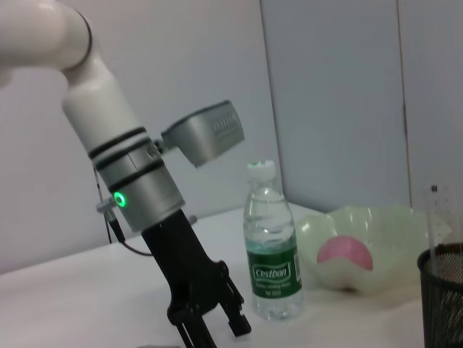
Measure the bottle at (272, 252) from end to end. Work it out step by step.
Physical size: about 18.2 cm
Edges: (260, 161), (281, 320)
Size in the image = sqrt((281 - 260)^2 + (320 - 161)^2) = 160 px
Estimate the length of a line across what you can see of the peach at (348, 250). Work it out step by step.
Physical size: about 6.0 cm
Edges: (321, 247), (370, 254)
Size in the image = sqrt((370 - 321)^2 + (254 - 247)^2) = 49 px
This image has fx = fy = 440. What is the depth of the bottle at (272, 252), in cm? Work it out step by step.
Depth = focal length * physical size / size in the image = 440 * 18.2 / 160 = 50.0 cm
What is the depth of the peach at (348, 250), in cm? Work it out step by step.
Depth = focal length * physical size / size in the image = 440 * 6.0 / 49 = 53.9 cm
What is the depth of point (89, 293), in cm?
65.2
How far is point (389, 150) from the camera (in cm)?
68.8
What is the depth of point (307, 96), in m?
0.858
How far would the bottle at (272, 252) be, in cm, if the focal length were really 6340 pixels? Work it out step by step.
Depth = focal length * physical size / size in the image = 6340 * 18.2 / 160 = 721.2 cm
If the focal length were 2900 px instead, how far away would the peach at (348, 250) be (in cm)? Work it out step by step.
Depth = focal length * physical size / size in the image = 2900 * 6.0 / 49 = 355.1 cm
